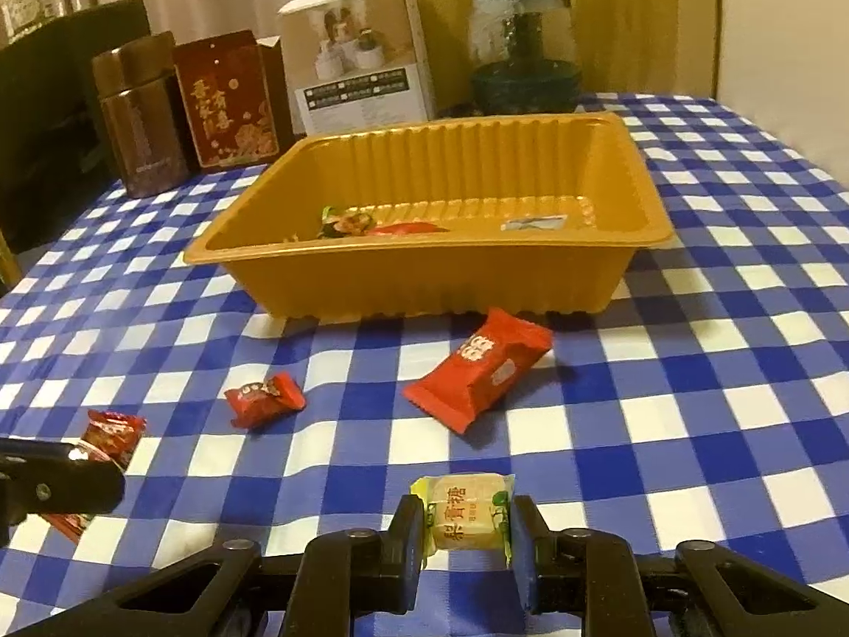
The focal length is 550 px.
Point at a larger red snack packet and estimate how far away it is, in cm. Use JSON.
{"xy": [481, 370], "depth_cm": 25.1}
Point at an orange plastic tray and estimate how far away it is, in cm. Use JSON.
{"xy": [457, 174], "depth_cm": 43.5}
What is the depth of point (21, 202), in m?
0.74
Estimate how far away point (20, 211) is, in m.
0.75
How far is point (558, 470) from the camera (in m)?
0.23
